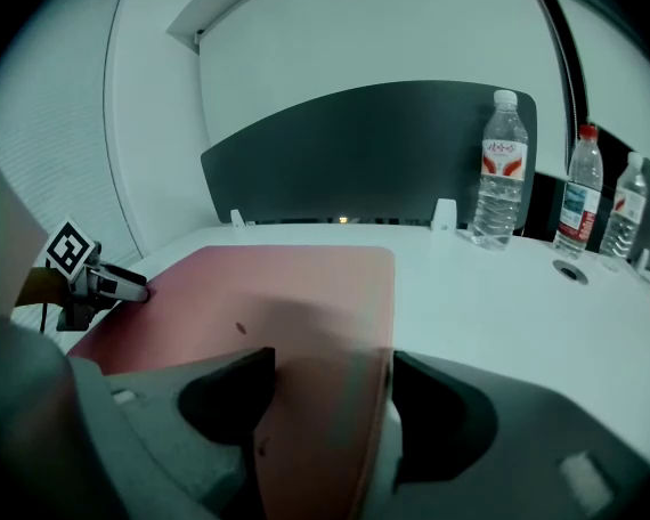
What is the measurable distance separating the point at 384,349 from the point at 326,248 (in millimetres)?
186

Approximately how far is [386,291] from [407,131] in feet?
0.827

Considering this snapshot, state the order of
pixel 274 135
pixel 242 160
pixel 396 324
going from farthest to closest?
pixel 242 160 → pixel 274 135 → pixel 396 324

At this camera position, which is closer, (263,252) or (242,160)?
(263,252)

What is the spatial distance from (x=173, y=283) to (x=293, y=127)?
363mm

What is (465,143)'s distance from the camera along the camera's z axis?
190 millimetres

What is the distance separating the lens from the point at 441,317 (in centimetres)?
12.7

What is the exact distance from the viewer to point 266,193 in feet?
1.319

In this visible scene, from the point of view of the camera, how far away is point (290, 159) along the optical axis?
330 mm

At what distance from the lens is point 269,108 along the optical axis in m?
0.453

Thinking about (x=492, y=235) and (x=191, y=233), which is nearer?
(x=492, y=235)

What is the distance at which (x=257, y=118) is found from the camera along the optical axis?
485 millimetres

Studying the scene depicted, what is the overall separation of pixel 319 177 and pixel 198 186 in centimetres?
66.5

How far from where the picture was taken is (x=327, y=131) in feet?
0.892

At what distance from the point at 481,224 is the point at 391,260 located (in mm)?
161

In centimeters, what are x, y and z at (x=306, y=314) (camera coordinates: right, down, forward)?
(-1.7, 5.0, 15.4)

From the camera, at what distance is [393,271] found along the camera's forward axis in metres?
0.191

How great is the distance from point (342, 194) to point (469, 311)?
11.27 inches

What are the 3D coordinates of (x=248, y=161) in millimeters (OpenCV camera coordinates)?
(-188, -241, 372)

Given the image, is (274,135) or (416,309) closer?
(416,309)

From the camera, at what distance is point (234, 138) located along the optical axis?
0.352m

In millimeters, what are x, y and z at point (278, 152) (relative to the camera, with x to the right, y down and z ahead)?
(-99, -229, 330)

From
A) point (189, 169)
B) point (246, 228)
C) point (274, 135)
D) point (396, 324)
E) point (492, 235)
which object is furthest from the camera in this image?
point (189, 169)
